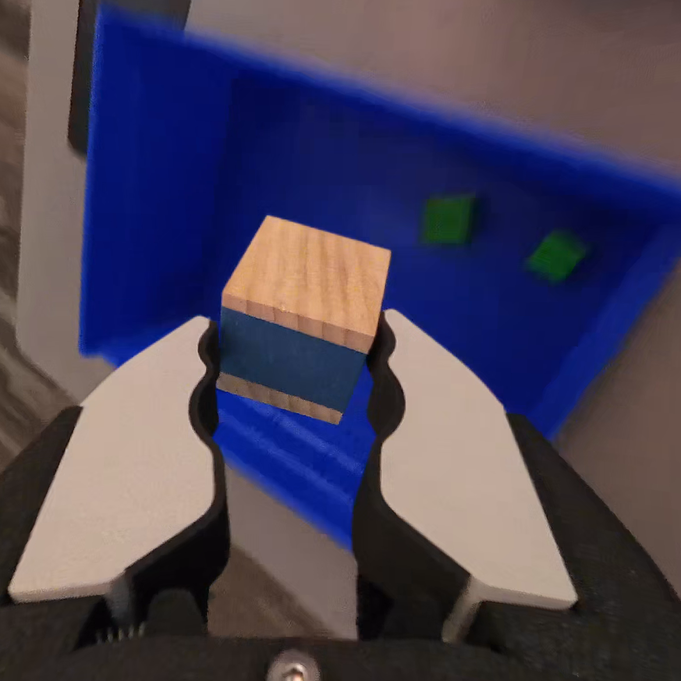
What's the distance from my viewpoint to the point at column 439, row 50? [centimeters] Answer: ~26.6 centimeters
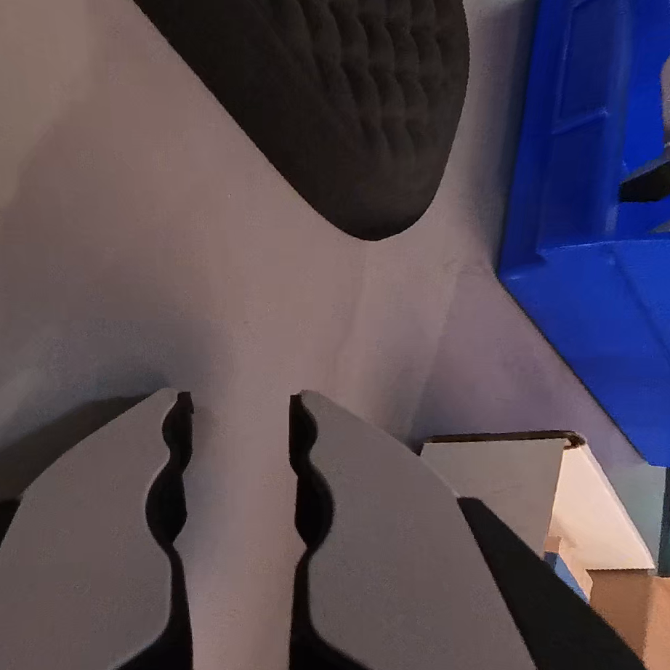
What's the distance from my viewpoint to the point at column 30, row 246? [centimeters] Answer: ~12.0 centimeters
